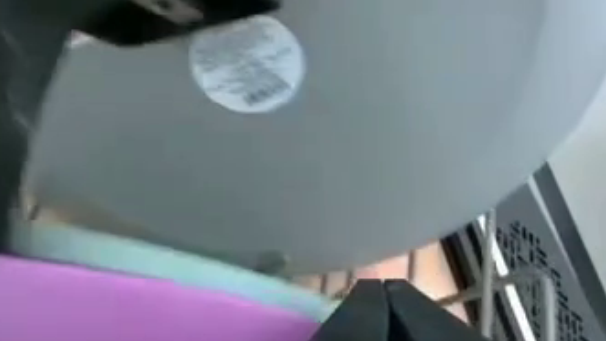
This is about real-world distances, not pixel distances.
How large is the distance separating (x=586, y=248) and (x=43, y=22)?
1.549 metres

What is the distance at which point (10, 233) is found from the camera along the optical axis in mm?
92

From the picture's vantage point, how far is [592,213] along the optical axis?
1.489 metres

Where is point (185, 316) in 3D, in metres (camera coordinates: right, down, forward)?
(-0.017, 0.022, 0.088)

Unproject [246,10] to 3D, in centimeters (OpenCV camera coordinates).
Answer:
(-1.4, -3.9, 14.8)

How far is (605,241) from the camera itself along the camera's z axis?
1.465 meters

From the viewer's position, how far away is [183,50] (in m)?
0.176

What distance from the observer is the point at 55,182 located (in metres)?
0.190

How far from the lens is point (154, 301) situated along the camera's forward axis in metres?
0.087

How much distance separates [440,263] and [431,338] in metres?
0.290

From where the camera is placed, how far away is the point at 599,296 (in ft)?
4.553

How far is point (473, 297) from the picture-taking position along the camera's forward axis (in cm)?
34.7

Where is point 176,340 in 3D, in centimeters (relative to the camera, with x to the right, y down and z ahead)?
(-1.9, 2.5, 8.8)

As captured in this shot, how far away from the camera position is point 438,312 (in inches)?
3.53
